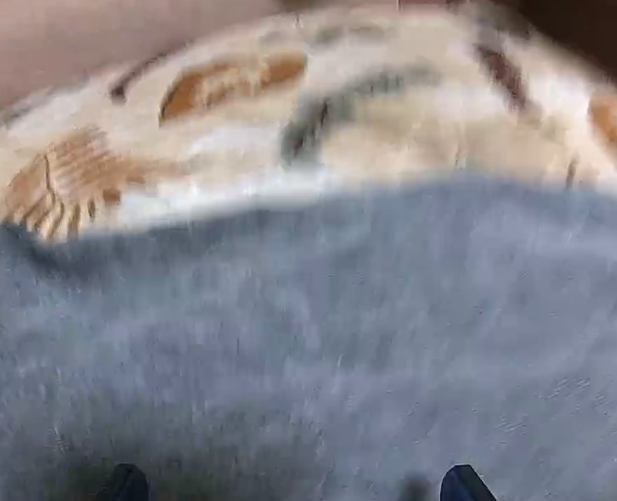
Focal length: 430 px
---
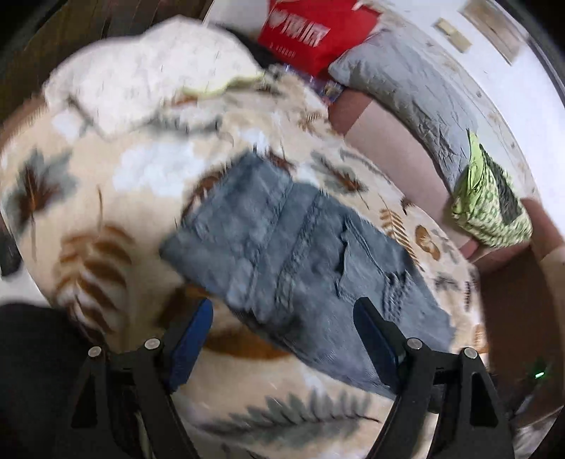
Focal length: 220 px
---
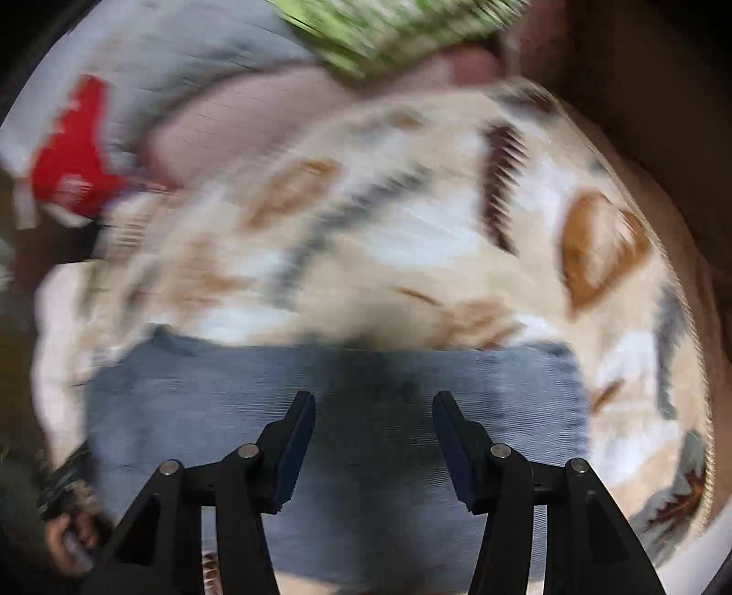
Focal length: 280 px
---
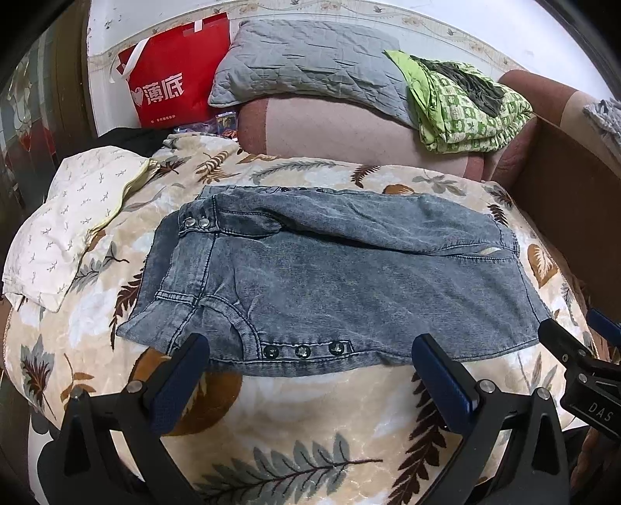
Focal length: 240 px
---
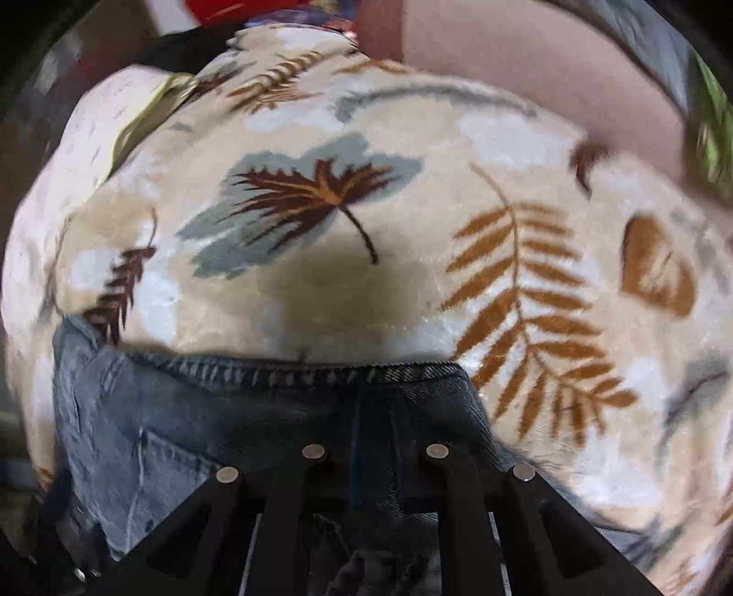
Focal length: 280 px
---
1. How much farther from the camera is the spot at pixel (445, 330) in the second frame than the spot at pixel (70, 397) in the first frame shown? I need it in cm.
15.9 centimeters
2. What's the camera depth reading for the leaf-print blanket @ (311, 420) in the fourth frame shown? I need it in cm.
18.2 centimeters
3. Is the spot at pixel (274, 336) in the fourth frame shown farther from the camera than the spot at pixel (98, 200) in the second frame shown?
Yes
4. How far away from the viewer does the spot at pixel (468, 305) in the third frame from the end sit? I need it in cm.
21.5 centimeters
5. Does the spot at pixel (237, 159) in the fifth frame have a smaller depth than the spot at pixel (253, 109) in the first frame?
Yes
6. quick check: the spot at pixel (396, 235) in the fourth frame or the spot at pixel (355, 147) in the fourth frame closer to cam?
The spot at pixel (396, 235) in the fourth frame
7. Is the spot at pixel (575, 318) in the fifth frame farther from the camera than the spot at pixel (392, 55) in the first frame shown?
No
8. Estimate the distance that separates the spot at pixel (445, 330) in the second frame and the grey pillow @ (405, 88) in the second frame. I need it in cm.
65.7 centimeters
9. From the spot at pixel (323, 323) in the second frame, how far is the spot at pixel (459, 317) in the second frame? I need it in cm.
44.3 centimeters
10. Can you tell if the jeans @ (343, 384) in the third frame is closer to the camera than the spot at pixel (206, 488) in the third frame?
No
